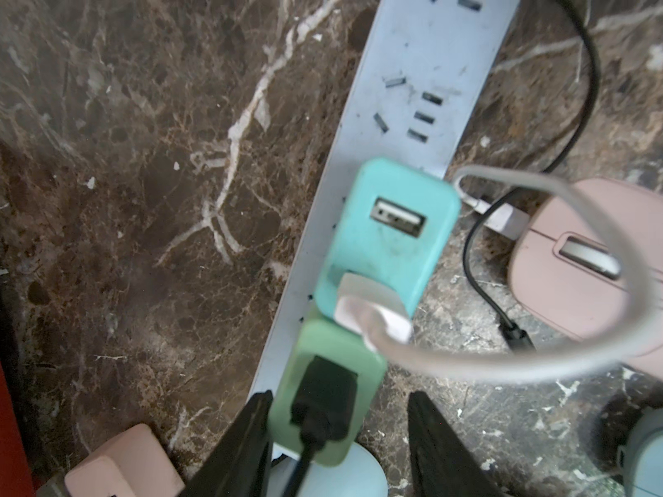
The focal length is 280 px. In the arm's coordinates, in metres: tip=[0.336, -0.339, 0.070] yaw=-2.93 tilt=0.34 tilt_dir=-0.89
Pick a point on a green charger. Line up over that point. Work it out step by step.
Green charger: at (368, 381)
Where the gripper would land: (339, 405)
Offset right in the picture ≈ 0.011 m
Offset up in the picture ≈ 0.021 m
Picture right, in the arm's axes = (cos(yaw), sin(yaw)) = (cos(-2.93), sin(-2.93)) = (-0.978, -0.210)
Picture up, in the arm's axes = (-sin(yaw), cos(yaw)) = (0.210, -0.978)
Move = offset right × picture right + offset up × picture up = 0.011 × (-0.978, -0.210) + 0.021 × (0.210, -0.978) = (-0.006, -0.023) m
Target = tip + move = (0.336, -0.339) + (-0.006, -0.023) = (0.330, -0.362) m
Length of the move = √((-0.006)² + (-0.023)²) = 0.024 m
Already lined up (within 0.02 m)? 0.024 ≥ 0.02, so no
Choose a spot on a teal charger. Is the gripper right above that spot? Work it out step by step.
Teal charger: at (389, 241)
Where the gripper would land: (339, 405)
Offset right in the picture ≈ 0.015 m
Offset up in the picture ≈ 0.056 m
Picture right, in the arm's axes = (cos(yaw), sin(yaw)) = (cos(-2.93), sin(-2.93)) = (-0.978, -0.210)
Picture up, in the arm's axes = (-sin(yaw), cos(yaw)) = (0.210, -0.978)
Move = offset right × picture right + offset up × picture up = 0.015 × (-0.978, -0.210) + 0.056 × (0.210, -0.978) = (-0.003, -0.058) m
Target = tip + move = (0.336, -0.339) + (-0.003, -0.058) = (0.333, -0.397) m
Length of the move = √((-0.003)² + (-0.058)²) = 0.058 m
Lined up (within 0.02 m)? 0.058 ≥ 0.02, so no
